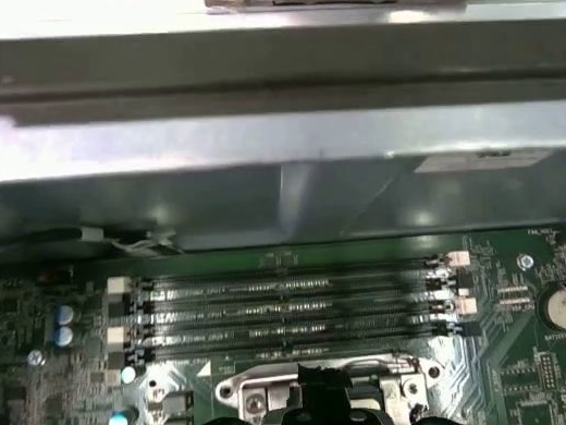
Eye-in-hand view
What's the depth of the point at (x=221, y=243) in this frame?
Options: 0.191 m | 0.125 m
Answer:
0.191 m
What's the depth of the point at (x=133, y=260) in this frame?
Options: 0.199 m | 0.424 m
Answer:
0.199 m
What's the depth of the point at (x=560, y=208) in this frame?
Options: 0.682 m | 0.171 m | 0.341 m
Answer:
0.171 m
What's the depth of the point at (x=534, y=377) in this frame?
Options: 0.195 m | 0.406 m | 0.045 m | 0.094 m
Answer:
0.195 m
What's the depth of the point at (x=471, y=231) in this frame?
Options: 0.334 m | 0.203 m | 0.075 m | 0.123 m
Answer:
0.203 m
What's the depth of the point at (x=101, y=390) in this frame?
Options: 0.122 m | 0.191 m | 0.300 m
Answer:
0.191 m
